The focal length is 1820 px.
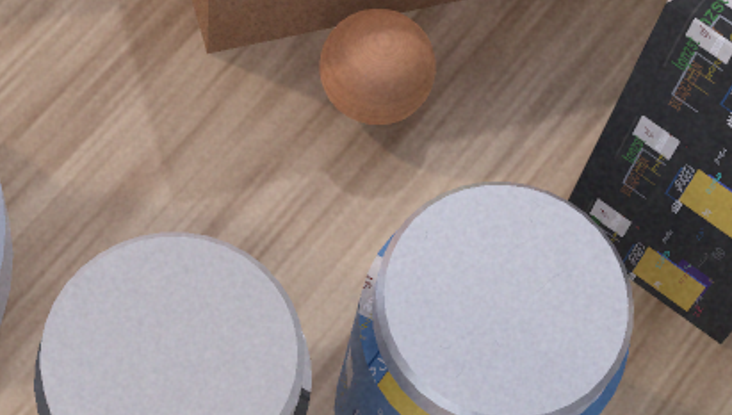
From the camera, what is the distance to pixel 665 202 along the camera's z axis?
1.852 feet

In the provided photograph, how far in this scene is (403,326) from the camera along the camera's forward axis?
0.484 metres

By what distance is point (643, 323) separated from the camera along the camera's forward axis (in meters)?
0.616

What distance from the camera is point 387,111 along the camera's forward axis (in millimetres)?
611

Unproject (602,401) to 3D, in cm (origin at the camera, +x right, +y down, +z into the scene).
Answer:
(6.5, 5.4, 50.1)

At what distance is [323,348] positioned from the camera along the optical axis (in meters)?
0.603

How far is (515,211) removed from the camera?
50.0 cm

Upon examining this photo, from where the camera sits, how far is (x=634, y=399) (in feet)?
1.987

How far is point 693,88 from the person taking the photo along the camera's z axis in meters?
0.505

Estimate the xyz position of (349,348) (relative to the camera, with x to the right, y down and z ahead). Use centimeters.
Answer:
(-0.5, 4.1, 53.2)

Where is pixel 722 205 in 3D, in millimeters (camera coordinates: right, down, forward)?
(107, -1, 544)

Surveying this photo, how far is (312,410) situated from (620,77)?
0.550ft

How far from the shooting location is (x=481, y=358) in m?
0.483
